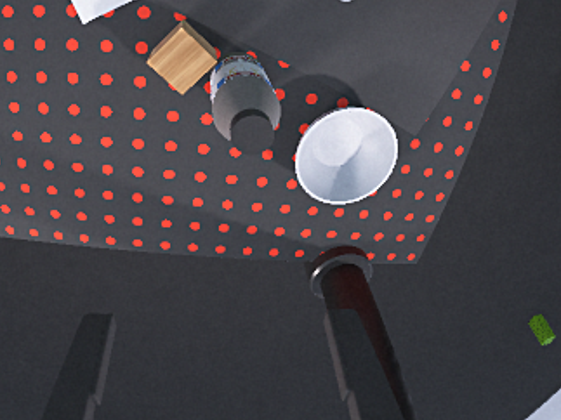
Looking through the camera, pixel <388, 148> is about 42 centimeters away.
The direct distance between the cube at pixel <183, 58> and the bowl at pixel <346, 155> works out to 21 centimeters.
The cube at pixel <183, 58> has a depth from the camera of 31 centimeters.
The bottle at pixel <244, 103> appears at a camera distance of 28 centimeters.
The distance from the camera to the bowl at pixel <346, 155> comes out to 44 centimeters.
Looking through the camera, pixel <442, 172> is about 49 centimeters away.
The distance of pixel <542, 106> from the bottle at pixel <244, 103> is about 168 centimeters.
